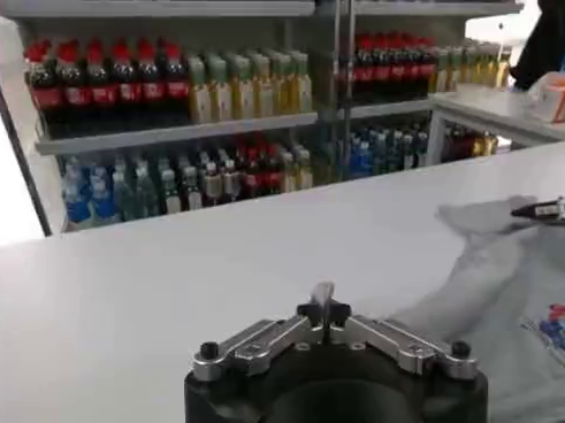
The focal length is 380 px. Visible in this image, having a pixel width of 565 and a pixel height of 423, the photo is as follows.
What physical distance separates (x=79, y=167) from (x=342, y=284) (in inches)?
48.86

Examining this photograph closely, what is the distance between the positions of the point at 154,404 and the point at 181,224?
0.278 meters

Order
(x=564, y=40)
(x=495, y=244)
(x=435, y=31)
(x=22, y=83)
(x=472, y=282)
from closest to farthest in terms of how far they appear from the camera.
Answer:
(x=472, y=282) < (x=495, y=244) < (x=22, y=83) < (x=564, y=40) < (x=435, y=31)

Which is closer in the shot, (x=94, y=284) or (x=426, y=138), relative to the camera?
(x=94, y=284)

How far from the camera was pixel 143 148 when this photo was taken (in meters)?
1.408

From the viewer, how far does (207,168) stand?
133.0cm

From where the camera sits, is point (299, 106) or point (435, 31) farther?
point (435, 31)

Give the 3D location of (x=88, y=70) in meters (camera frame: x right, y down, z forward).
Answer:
(-0.554, -0.402, 1.110)

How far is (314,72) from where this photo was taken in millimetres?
1352

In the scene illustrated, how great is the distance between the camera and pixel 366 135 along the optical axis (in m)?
1.595

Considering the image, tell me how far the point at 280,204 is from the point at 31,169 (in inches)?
36.17

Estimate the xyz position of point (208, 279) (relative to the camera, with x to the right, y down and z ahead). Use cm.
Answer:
(-8.1, 7.6, 42.3)

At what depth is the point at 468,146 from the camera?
173.7 centimetres

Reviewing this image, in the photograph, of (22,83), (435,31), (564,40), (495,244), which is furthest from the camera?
(435,31)

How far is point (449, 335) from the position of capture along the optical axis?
0.334 m

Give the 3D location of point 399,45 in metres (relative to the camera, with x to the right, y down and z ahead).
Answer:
(0.456, -0.645, 1.457)

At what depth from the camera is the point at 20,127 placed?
107.3 centimetres

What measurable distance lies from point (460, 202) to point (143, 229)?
469 millimetres

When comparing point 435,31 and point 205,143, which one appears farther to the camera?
point 435,31

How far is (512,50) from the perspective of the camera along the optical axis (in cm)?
164.8

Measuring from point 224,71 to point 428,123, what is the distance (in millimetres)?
986

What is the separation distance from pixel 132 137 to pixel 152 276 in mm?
869

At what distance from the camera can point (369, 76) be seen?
141.9cm
